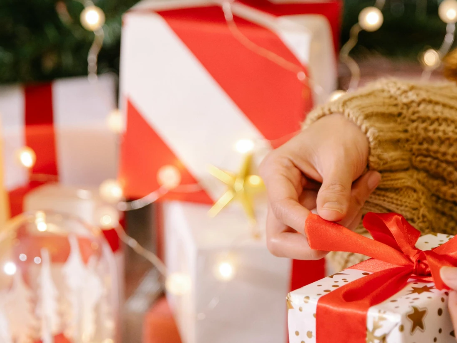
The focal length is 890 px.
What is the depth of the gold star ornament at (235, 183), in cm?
103.0
